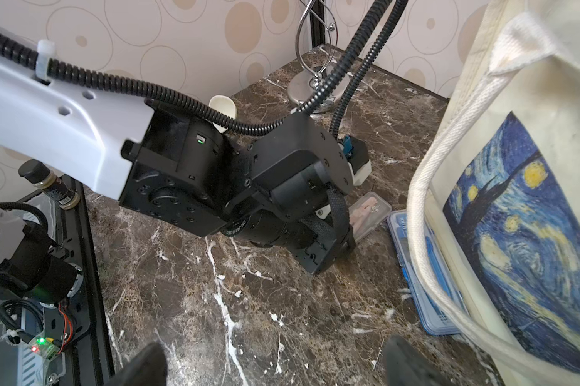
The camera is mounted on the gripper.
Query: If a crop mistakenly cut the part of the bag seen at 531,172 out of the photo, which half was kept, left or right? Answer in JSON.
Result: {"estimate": "left"}
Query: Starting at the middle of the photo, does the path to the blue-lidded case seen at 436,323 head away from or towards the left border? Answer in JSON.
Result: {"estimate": "away from"}
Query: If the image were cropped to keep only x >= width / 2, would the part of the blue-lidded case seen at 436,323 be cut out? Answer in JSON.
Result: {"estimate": "no"}
